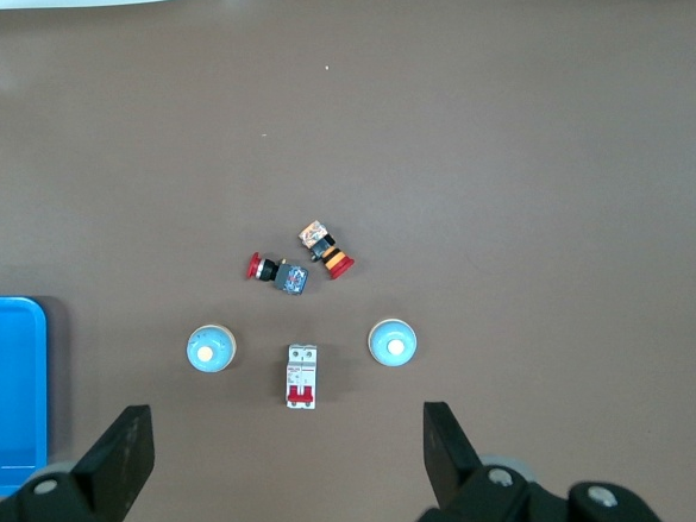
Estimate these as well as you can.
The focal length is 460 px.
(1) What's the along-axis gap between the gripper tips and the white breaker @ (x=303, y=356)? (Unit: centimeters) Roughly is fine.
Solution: 41
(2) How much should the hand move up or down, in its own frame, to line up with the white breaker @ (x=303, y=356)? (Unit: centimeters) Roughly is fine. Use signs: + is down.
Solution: 13
